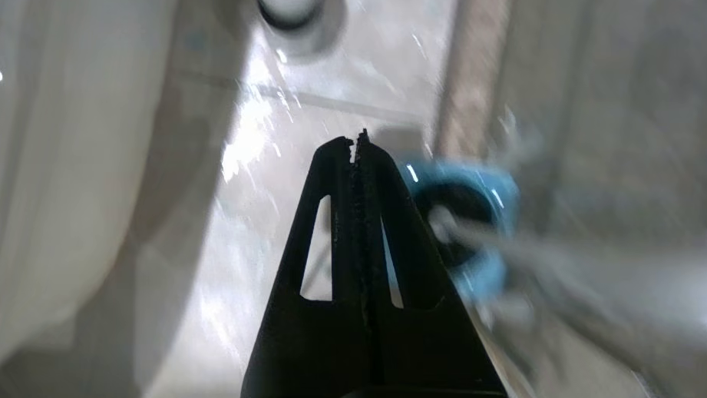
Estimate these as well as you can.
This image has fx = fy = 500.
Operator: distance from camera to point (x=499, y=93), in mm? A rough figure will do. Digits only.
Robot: 533
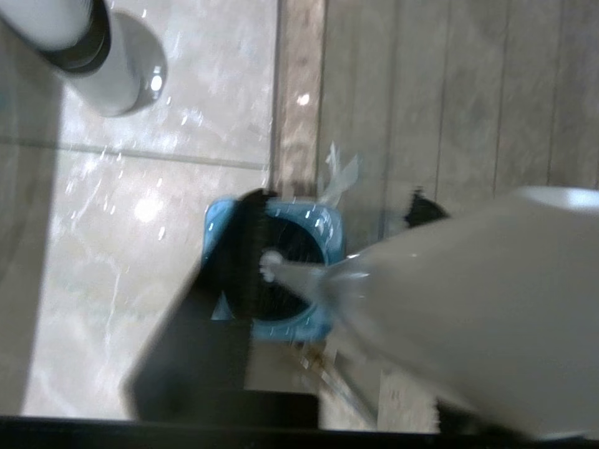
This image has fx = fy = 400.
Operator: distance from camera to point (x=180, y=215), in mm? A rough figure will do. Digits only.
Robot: 441
